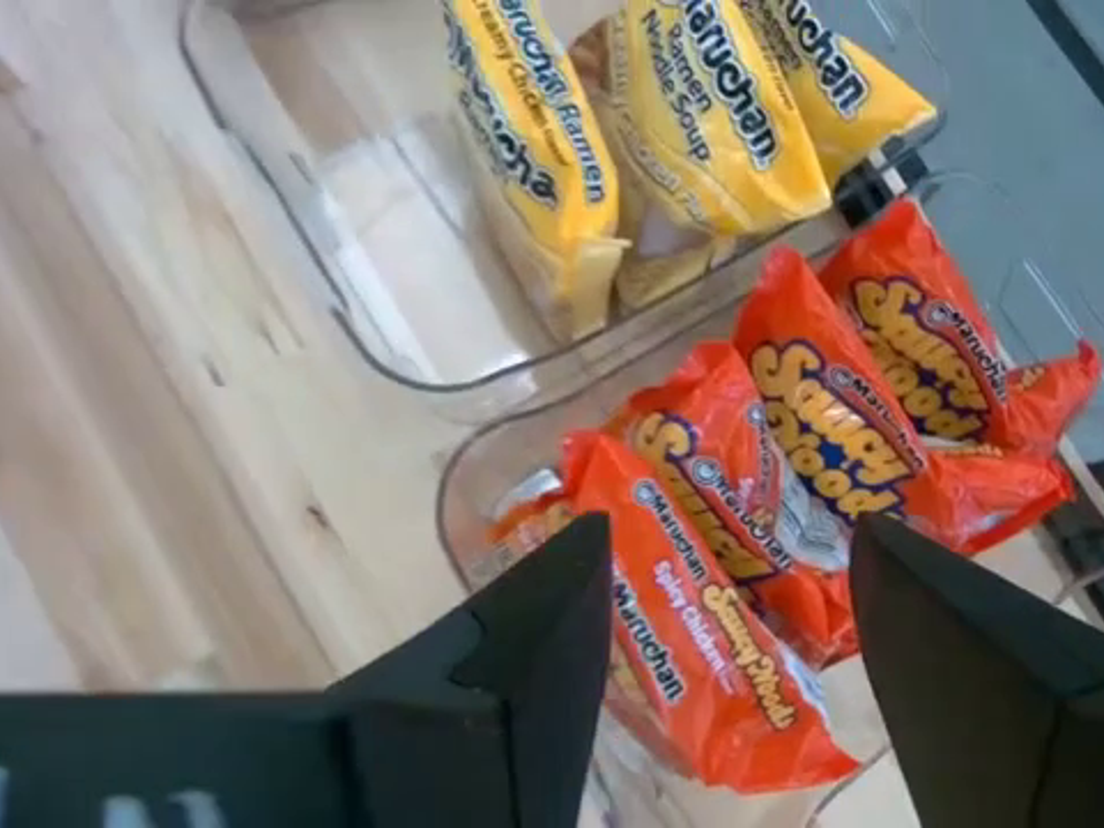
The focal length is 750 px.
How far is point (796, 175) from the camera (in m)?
0.28
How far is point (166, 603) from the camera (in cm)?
29.5
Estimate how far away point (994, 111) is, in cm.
147.0
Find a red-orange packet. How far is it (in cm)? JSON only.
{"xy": [893, 279], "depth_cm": 28.8}
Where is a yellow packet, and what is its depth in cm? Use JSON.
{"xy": [863, 106], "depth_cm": 29.4}
